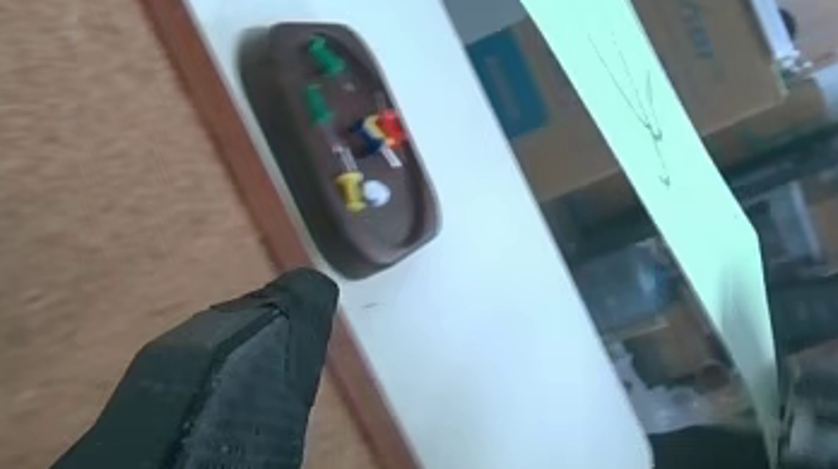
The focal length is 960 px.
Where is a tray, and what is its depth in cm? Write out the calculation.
Location: (268, 63)
Edge pixels: (285, 22), (397, 264)
Size in pixels = sqrt((397 - 285)^2 + (264 - 22)^2) = 267 px
Real size ≈ 9.2 cm
Distance from the camera = focal length * real size / size in pixels = 960 * 9.2 / 267 = 33.1 cm
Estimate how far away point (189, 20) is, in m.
0.259
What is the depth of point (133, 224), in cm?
21.3
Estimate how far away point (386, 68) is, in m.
0.444
